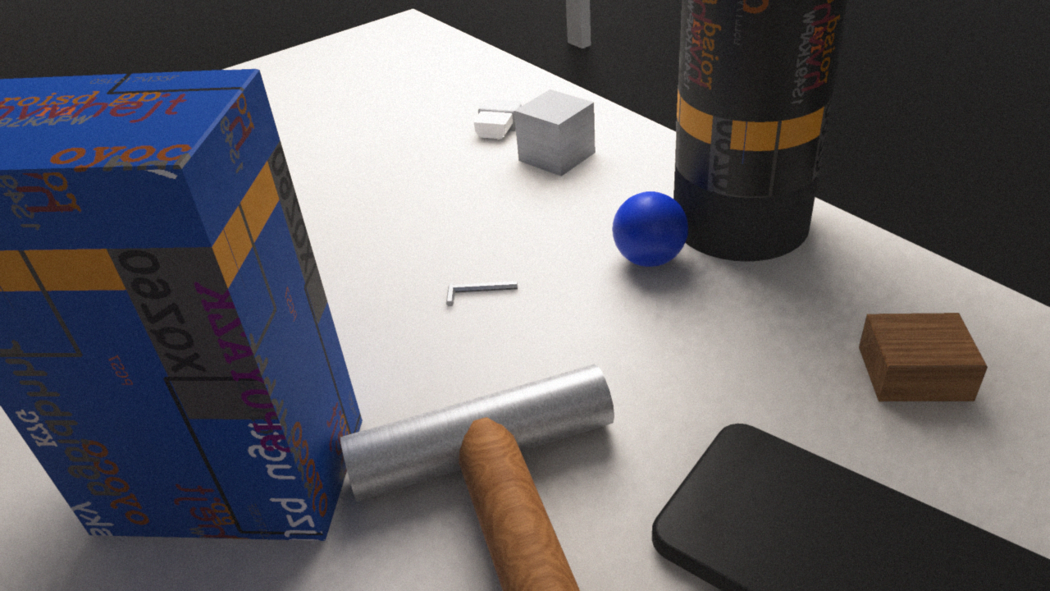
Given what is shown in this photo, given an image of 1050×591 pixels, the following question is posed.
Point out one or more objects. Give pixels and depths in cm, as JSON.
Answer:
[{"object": "box", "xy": [166, 309], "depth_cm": 24.7}, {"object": "ball", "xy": [650, 228], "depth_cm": 41.3}]

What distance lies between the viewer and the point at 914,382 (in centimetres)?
34.4

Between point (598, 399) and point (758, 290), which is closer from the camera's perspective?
point (598, 399)

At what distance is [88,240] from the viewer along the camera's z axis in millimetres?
233

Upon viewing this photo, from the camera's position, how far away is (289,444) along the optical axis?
0.932ft

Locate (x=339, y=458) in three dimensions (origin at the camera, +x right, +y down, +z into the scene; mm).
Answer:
(-76, 67, 335)

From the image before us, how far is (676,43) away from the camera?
2.32 m

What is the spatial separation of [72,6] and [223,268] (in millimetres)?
3357

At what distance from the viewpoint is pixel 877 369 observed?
35.4 cm

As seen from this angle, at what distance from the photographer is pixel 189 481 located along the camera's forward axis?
11.85 inches

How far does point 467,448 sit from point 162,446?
0.11 m

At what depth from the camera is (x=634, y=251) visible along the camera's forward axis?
16.57 inches

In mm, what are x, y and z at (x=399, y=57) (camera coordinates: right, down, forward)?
(-106, -202, 693)

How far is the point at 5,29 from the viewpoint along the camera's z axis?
9.367 feet

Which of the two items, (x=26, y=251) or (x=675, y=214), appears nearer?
(x=26, y=251)

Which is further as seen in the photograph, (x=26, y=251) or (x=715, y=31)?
(x=715, y=31)

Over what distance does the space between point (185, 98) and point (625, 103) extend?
1890 mm

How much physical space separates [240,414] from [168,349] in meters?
0.03
